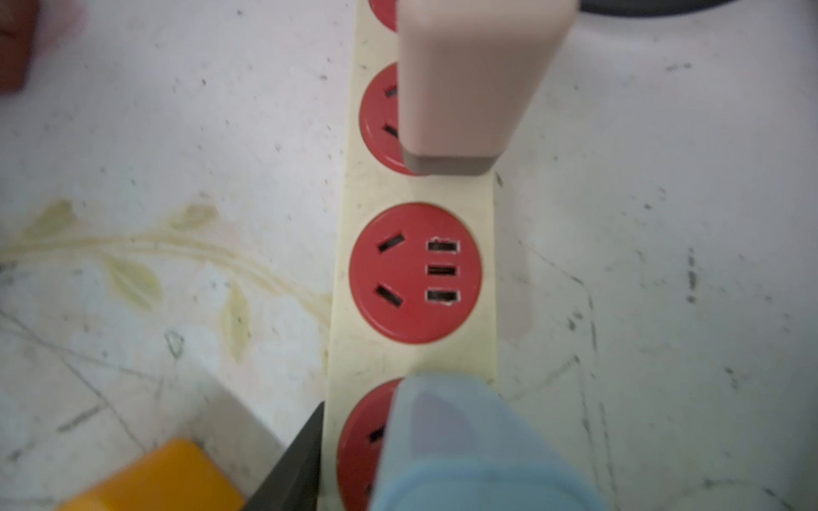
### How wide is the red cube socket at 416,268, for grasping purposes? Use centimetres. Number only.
3.6

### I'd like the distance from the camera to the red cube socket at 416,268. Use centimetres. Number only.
7.7

